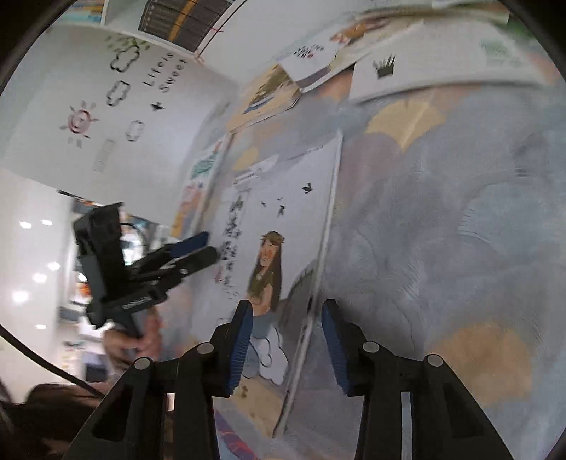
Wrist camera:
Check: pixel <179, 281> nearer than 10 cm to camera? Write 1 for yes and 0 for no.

0

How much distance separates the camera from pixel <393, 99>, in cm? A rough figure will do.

10 cm.

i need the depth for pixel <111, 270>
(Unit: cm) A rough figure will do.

19 cm.

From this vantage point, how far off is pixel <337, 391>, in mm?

87 mm.

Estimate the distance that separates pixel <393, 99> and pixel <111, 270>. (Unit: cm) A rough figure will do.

31 cm.

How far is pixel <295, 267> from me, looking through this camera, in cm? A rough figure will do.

14 cm.

